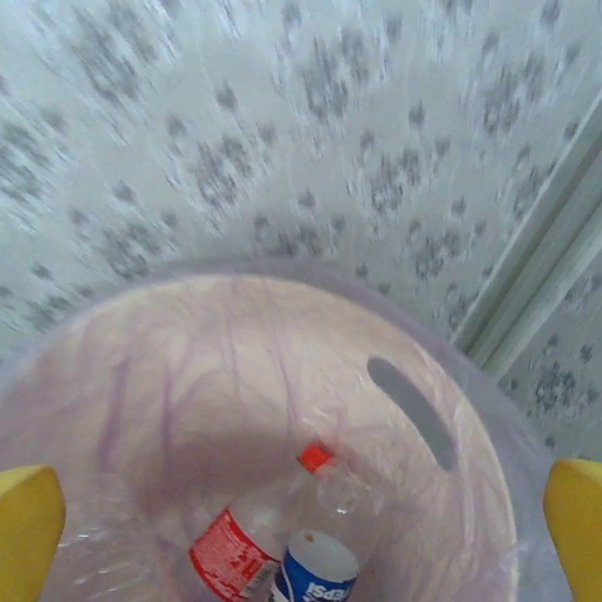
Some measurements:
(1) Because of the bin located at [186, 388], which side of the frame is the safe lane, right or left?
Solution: Right
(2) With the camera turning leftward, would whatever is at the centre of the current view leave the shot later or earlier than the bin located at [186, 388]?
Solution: Earlier
